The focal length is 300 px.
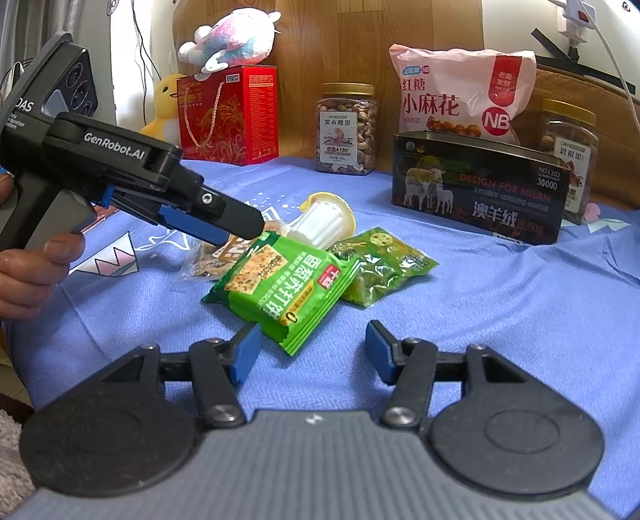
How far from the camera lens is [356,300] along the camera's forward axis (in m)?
0.179

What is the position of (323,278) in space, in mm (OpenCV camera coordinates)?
(6, 12, 166)

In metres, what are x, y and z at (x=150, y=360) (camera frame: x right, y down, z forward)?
(-0.049, 0.031, 0.076)

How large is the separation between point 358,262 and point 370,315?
3.2 cm

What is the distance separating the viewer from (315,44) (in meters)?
0.465

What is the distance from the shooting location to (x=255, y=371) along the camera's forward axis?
5.57 inches

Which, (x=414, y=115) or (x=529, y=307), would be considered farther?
(x=414, y=115)

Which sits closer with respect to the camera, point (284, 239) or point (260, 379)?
point (260, 379)

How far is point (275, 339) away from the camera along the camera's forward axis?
0.158 metres

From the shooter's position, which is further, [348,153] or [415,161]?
[348,153]

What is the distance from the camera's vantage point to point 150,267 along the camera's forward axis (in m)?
0.224

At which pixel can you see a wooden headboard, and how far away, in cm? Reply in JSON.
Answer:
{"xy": [339, 48], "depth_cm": 44.8}

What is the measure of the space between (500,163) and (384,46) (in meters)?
0.329

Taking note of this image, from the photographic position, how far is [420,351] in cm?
8.8

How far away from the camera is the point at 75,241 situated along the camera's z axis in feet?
0.439

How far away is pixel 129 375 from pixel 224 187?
0.344 m

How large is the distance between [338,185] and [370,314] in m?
0.262

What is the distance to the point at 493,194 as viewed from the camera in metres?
0.254
